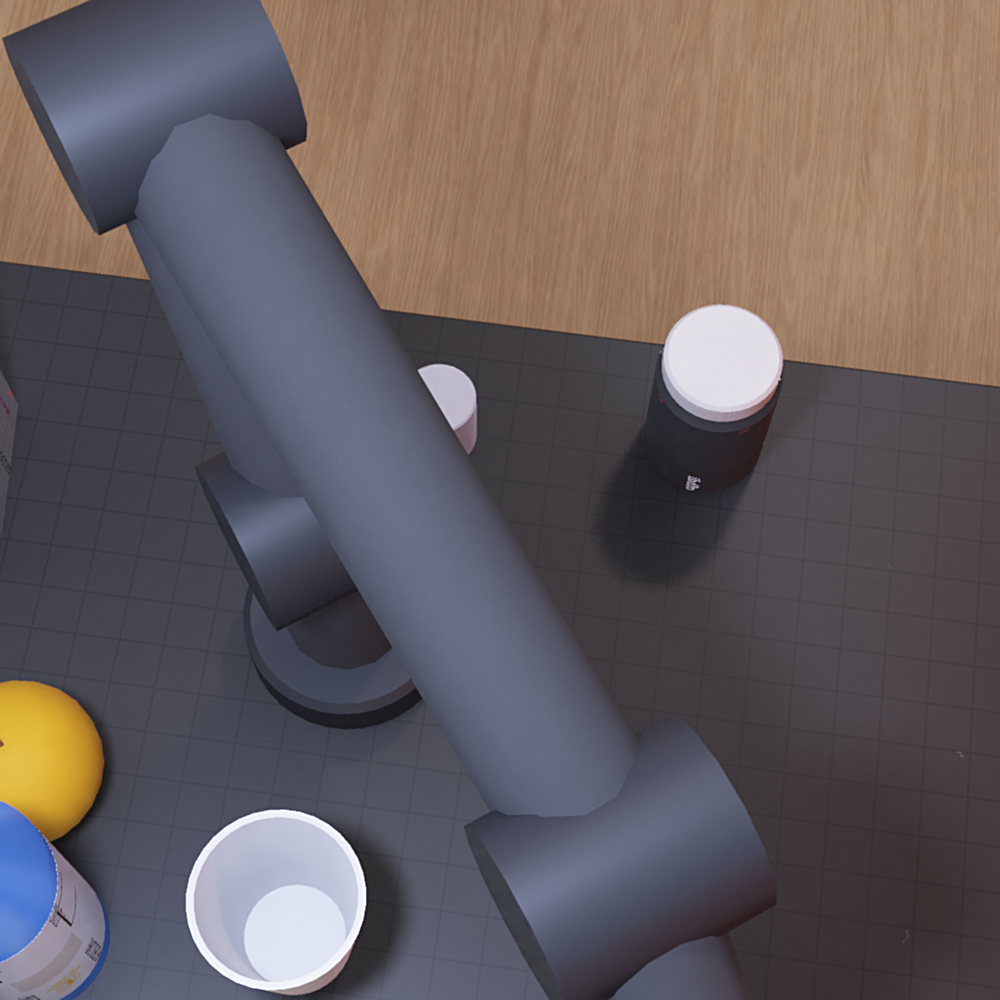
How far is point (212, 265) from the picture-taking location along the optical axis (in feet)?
2.294

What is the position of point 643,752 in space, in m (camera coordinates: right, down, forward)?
(0.049, 0.087, 0.699)

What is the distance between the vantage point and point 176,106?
2.282 ft

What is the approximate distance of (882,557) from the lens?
102.5 centimetres

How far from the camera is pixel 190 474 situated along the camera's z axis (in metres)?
1.039

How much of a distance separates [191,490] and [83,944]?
246 millimetres

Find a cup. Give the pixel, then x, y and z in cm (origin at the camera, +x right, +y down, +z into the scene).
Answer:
[277,902], at (-10.5, 19.0, 95.5)

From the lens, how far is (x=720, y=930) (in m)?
0.699

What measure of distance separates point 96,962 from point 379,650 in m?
0.193

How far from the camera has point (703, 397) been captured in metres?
0.946

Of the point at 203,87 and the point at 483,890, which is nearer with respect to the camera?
the point at 203,87

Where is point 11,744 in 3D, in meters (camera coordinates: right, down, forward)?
(-0.220, 0.110, 0.912)

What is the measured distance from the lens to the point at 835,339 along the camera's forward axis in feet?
6.057

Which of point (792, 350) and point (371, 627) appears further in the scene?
point (792, 350)

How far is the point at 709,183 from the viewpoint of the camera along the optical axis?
6.252ft

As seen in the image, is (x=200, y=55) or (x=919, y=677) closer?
(x=200, y=55)

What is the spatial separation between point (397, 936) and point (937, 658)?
29.9 cm

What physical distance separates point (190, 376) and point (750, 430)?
29.7 cm
